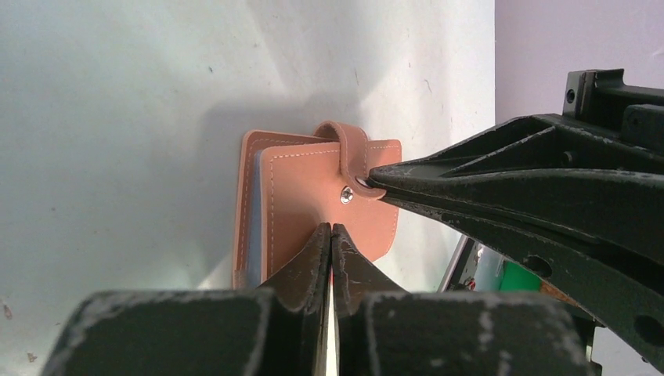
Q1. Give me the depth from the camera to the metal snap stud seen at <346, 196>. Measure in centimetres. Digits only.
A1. 16.0

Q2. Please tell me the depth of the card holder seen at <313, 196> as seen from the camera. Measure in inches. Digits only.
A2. 5.6

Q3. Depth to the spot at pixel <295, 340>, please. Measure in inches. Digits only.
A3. 1.9

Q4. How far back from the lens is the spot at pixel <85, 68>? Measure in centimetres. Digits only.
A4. 8.9

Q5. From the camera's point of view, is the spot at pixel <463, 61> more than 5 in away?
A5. Yes

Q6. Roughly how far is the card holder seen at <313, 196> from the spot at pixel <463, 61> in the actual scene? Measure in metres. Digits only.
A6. 0.270

